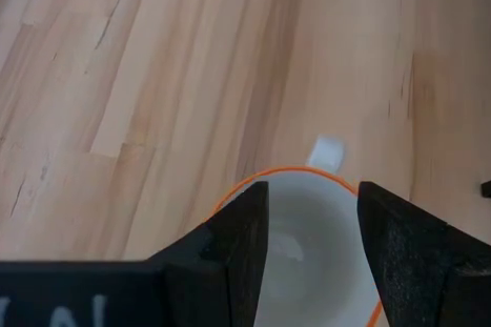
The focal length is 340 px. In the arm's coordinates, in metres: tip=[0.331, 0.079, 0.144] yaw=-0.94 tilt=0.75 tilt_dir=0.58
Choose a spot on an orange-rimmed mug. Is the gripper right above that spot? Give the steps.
Orange-rimmed mug: at (318, 290)
Spot straight below the gripper: (304, 231)
Error right in the image ≈ 0.006 m
Error up in the image ≈ -0.027 m
Image right, in the arm's axes = (cos(yaw), sin(yaw)) = (cos(-0.94), sin(-0.94)) = (0.590, -0.808)
Image up, in the arm's axes = (-sin(yaw), cos(yaw)) = (0.808, 0.590)
Move = error right × image right + error up × image up = 0.006 × (0.590, -0.808) + (-0.027) × (0.808, 0.590) = (-0.018, -0.021) m
New position = tip + move = (0.331, 0.079) + (-0.018, -0.021) = (0.313, 0.058) m
Length of the move = √((-0.018)² + (-0.021)²) = 0.028 m
Lined up (within 0.02 m)? 0.028 ≥ 0.02, so no
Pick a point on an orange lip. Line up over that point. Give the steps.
Orange lip: at (278, 169)
Spot straight below the gripper: (304, 231)
Error right in the image ≈ -0.013 m
Error up in the image ≈ 0.025 m
Image right, in the arm's axes = (cos(yaw), sin(yaw)) = (cos(-0.94), sin(-0.94)) = (0.590, -0.808)
Image up, in the arm's axes = (-sin(yaw), cos(yaw)) = (0.808, 0.590)
Move = error right × image right + error up × image up = -0.013 × (0.590, -0.808) + 0.025 × (0.808, 0.590) = (0.013, 0.025) m
New position = tip + move = (0.331, 0.079) + (0.013, 0.025) = (0.344, 0.104) m
Length of the move = √(0.013² + 0.025²) = 0.028 m
Lined up before moving (within 0.02 m)? 0.028 ≥ 0.02, so no
